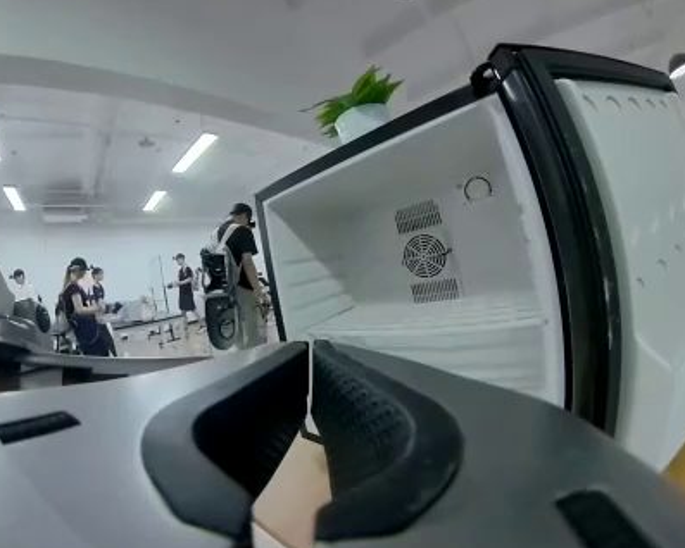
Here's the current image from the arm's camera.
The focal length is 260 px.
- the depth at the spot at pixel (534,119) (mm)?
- approx. 160 mm
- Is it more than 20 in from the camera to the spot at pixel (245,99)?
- yes
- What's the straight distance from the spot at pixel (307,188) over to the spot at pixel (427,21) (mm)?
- approx. 3304 mm
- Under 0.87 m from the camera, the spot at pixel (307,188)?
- yes
